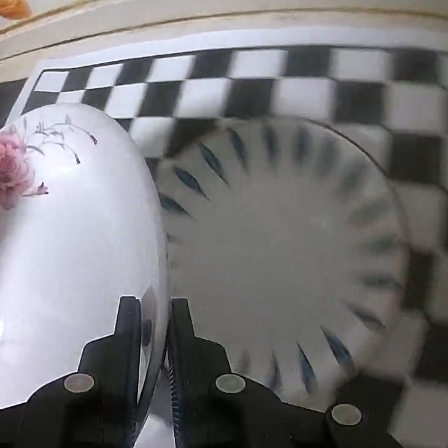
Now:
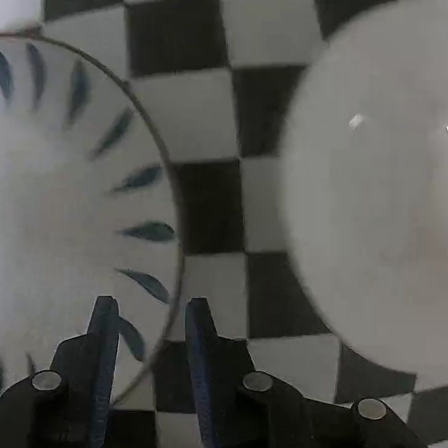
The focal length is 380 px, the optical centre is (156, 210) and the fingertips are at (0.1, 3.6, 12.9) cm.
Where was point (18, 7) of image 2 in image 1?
[310, 103]
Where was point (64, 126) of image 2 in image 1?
[337, 196]
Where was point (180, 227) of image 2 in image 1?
[404, 287]
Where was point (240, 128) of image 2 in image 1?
[446, 233]
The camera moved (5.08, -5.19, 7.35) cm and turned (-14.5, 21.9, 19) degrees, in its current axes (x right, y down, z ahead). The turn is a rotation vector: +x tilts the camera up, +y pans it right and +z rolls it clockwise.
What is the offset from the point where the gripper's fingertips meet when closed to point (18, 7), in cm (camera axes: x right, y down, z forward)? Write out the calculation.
Match in image 1: (310, 103)
Lens distortion: too large to triangulate
Depth ~ 17.3 cm
Right of the camera ~ -7.4 cm
Down from the camera ~ -10.9 cm
From the fingertips = (right, down, depth) - fingertips = (-7.4, -10.9, 17.3) - (0.1, 3.6, 12.9) = (-7.5, -14.5, 4.4) cm
Is that point where the fingertips would close? no
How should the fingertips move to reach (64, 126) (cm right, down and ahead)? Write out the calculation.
Match in image 1: (337, 196)
Lens distortion: too large to triangulate
Depth ~ 17.2 cm
Right of the camera ~ -4.3 cm
Down from the camera ~ -3.9 cm
From the fingertips = (right, down, depth) - fingertips = (-4.3, -3.9, 17.2) - (0.1, 3.6, 12.9) = (-4.4, -7.5, 4.3) cm
Is that point where the fingertips would close? no
